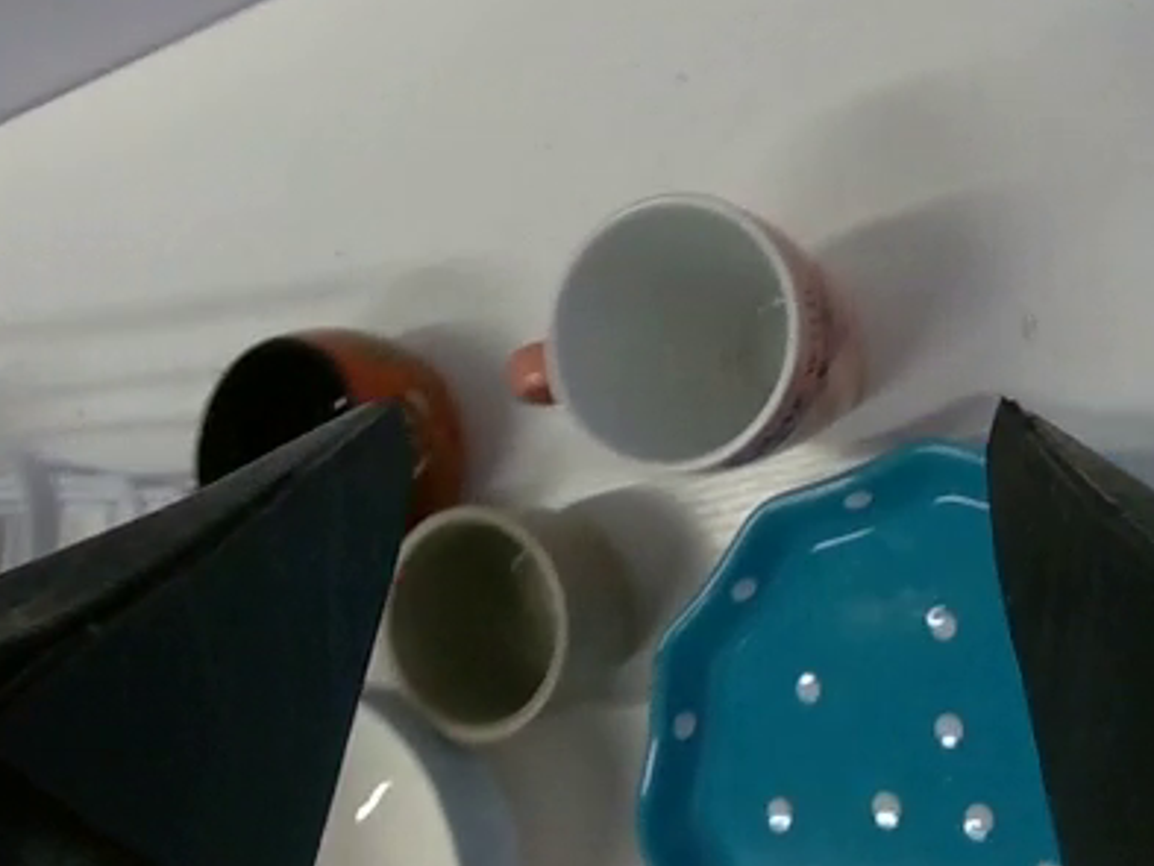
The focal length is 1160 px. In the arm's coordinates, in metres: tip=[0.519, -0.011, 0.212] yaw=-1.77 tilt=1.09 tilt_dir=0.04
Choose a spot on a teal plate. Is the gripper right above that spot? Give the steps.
Teal plate: pixel (844, 814)
Where the gripper would land: (1019, 465)
Offset right in the image: about -0.051 m
Offset up in the image: about -0.099 m
Image right, in the arm's axes = (cos(yaw), sin(yaw)) = (cos(-1.77), sin(-1.77)) = (-0.198, -0.980)
Image up, in the arm's axes = (-sin(yaw), cos(yaw)) = (0.980, -0.198)
Move = offset right * image right + offset up * image up = -0.051 * (-0.198, -0.980) + (-0.099) * (0.980, -0.198) = (-0.087, 0.070) m
Target = tip + move = (0.519, -0.011) + (-0.087, 0.070) = (0.432, 0.059) m
Length of the move = sqrt((-0.087)^2 + 0.070^2) = 0.112 m
Lined up (within 0.02 m)? 0.112 >= 0.02, so no
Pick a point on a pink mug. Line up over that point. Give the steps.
Pink mug: pixel (700, 347)
Where the gripper would land: (1019, 465)
Offset right in the image: about -0.082 m
Offset up in the image: about 0.033 m
Image right, in the arm's axes = (cos(yaw), sin(yaw)) = (cos(-1.77), sin(-1.77)) = (-0.198, -0.980)
Image up, in the arm's axes = (-sin(yaw), cos(yaw)) = (0.980, -0.198)
Move = offset right * image right + offset up * image up = -0.082 * (-0.198, -0.980) + 0.033 * (0.980, -0.198) = (0.049, 0.074) m
Target = tip + move = (0.519, -0.011) + (0.049, 0.074) = (0.568, 0.063) m
Length of the move = sqrt(0.049^2 + 0.074^2) = 0.089 m
Already lined up (within 0.02 m)? 0.089 >= 0.02, so no
